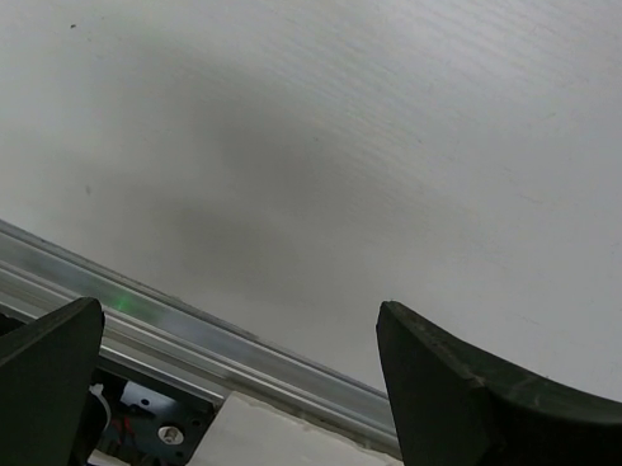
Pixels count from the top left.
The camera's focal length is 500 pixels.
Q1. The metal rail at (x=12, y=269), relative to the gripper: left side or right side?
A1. Left

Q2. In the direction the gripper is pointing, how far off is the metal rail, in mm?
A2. Approximately 121 millimeters

